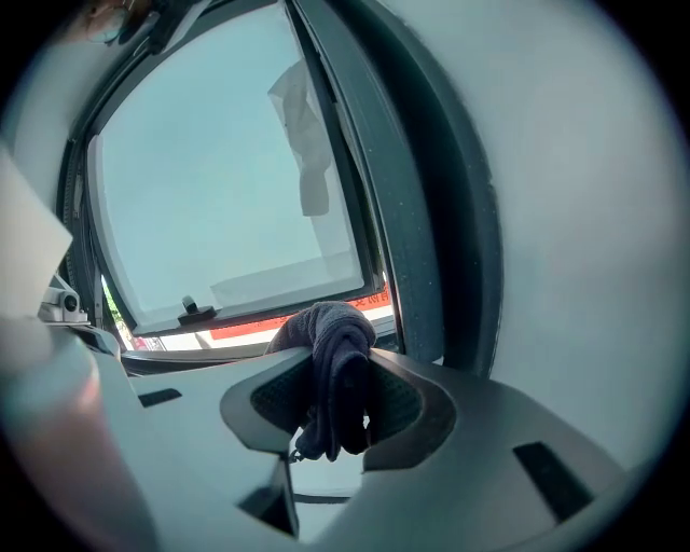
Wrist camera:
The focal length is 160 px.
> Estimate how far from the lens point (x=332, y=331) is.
about 83 millimeters
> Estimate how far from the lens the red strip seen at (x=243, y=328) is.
about 295 millimeters
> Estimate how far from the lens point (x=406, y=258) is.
about 95 millimeters
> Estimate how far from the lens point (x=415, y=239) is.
about 93 millimeters
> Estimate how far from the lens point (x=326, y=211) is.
about 205 millimeters
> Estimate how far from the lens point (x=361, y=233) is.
about 239 millimeters
